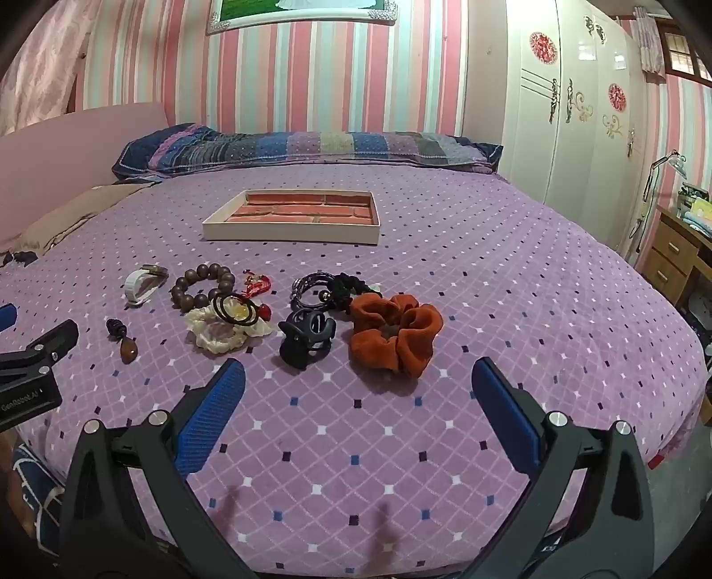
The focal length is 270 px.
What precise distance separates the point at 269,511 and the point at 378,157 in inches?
53.22

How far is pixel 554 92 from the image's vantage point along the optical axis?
39.16 inches

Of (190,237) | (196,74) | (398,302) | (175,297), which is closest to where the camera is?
(398,302)

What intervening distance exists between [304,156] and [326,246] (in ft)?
3.077

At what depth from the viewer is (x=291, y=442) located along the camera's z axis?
18.6 cm

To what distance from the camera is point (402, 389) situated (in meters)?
0.228

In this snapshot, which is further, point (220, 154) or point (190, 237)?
point (220, 154)

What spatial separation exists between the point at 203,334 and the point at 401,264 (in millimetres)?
290

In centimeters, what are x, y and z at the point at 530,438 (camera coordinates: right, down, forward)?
(5.1, 4.5, 5.9)

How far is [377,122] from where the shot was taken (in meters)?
1.689

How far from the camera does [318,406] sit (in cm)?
21.3

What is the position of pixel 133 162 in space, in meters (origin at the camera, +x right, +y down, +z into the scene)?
(-1.303, -0.709, 1.102)

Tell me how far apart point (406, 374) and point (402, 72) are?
200.3cm

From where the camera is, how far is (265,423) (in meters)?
0.196

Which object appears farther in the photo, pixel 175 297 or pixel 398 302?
pixel 175 297

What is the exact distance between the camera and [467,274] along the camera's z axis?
1.275 ft

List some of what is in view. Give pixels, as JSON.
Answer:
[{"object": "rust scrunchie", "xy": [396, 334]}]

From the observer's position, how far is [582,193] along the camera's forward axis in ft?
4.372
